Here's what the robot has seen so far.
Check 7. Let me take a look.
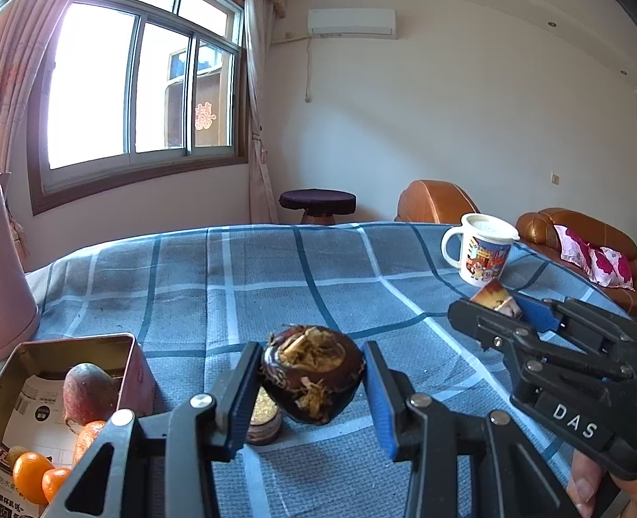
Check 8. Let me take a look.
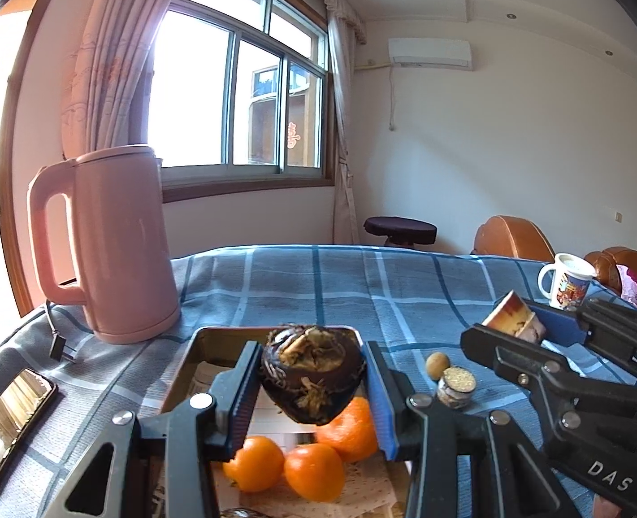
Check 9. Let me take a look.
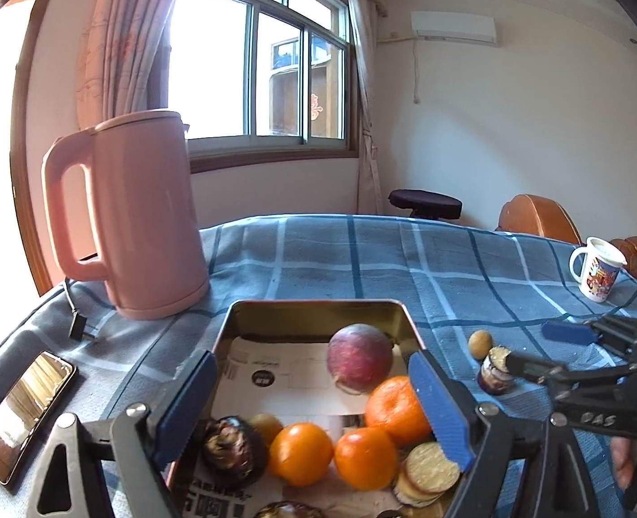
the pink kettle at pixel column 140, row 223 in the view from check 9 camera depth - 0.246 meters.
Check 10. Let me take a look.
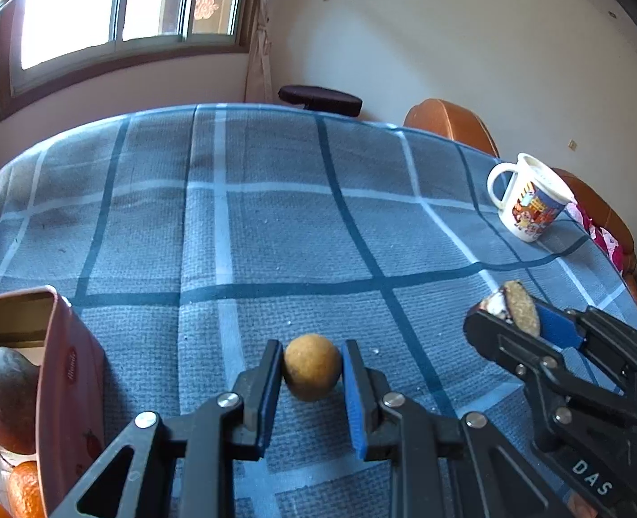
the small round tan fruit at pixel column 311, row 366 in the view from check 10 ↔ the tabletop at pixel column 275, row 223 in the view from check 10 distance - 0.128 meters.
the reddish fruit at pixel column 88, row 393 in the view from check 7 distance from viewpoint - 0.117 meters.
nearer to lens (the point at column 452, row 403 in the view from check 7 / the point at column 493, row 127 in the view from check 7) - The point at column 452, row 403 in the view from check 7.
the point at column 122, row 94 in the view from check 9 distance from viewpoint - 0.584 meters.
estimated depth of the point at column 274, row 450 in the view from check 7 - 0.146 meters.
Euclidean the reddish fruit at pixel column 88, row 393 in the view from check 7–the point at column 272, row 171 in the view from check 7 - 2.604 meters.
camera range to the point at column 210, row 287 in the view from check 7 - 0.316 meters.
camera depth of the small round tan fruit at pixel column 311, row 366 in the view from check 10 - 0.101 meters.
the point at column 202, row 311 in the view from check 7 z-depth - 0.281 meters.
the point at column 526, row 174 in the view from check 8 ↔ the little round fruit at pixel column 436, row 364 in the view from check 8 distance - 2.544 meters.
